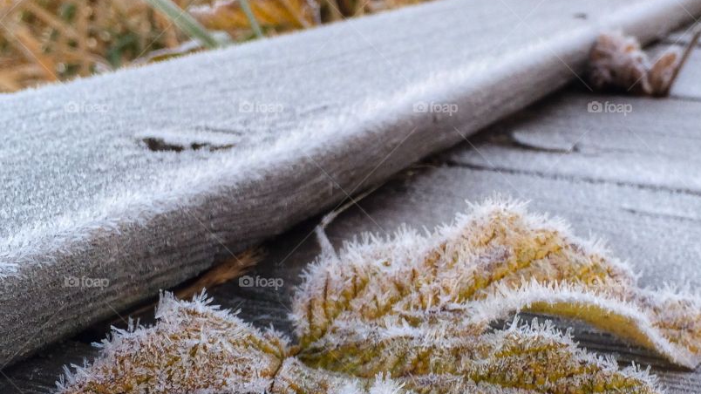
Query: Compute the depth of the fallen leaf in grass seen at 265,7 in camera coordinates. Roughly is fine.
Result: I'd say 24 inches.
